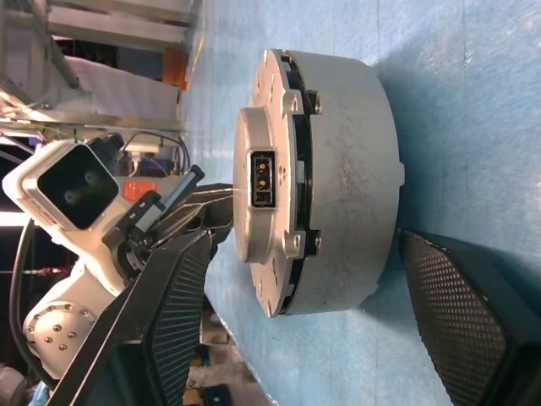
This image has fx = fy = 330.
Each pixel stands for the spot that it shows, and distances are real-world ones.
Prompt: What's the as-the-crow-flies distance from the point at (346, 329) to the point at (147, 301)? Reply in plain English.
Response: Approximately 9.8 cm.

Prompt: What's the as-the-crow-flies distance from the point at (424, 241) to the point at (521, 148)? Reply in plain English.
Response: Approximately 3.0 cm.

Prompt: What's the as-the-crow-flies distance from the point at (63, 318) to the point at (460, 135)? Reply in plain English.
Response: Approximately 25.7 cm.

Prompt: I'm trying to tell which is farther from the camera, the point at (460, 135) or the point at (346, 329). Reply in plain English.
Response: The point at (346, 329) is deeper.

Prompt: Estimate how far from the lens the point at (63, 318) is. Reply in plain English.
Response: Approximately 22.9 cm.

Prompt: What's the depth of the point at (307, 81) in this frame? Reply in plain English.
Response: 9.3 cm from the camera.

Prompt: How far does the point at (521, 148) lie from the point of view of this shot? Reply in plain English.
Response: I'd estimate 7.6 cm.

